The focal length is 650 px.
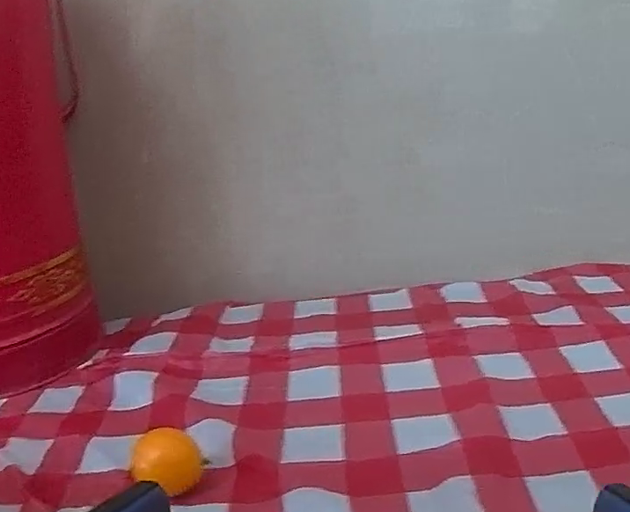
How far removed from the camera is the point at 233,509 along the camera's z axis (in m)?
0.263

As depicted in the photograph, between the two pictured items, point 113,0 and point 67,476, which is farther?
point 113,0

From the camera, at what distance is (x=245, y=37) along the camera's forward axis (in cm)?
47.6

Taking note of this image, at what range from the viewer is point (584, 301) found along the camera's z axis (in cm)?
44.0

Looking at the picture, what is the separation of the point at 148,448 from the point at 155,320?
221mm

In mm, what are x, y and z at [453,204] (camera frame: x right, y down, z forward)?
(108, -42, 508)

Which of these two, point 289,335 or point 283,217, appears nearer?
point 289,335

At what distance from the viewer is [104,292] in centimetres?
52.4

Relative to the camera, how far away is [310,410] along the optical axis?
0.341 meters

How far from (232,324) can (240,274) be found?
0.216 ft

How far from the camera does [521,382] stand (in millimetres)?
343

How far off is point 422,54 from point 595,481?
1.120 ft

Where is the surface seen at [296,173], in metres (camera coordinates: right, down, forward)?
(-0.015, -0.063, 0.503)

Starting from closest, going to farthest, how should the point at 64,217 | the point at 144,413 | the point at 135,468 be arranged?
the point at 135,468
the point at 144,413
the point at 64,217

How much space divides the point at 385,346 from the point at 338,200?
0.475 feet

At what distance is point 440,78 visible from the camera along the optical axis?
0.483m

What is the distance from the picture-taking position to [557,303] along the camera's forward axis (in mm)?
440

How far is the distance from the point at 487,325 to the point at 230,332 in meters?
0.175

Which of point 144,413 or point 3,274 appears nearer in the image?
point 144,413

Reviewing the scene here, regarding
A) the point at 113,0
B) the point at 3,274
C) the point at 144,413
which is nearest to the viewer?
the point at 144,413

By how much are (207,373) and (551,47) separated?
0.353m

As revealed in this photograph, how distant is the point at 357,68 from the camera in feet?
1.582

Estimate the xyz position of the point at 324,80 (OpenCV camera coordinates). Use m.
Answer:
(0.005, -0.133, 0.485)
